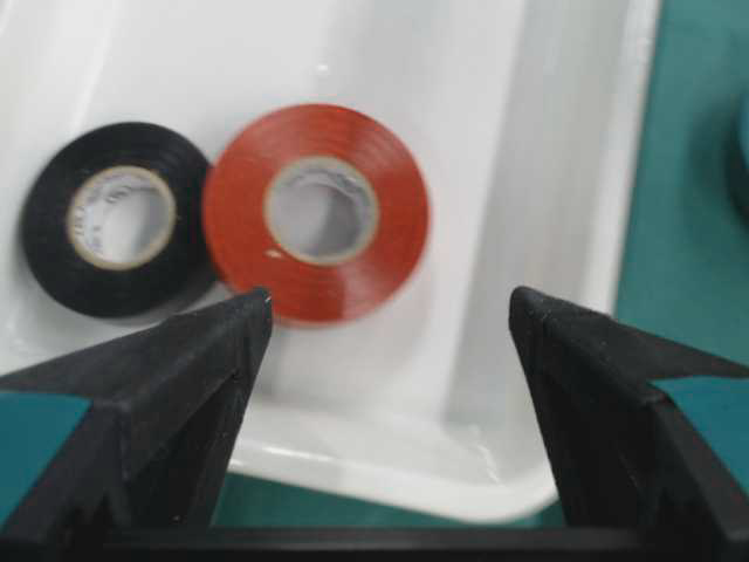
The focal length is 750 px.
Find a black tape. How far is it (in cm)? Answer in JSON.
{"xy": [91, 289], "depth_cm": 24.6}
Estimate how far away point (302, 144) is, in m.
0.24
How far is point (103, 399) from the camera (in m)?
0.10
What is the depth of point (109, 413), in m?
0.09
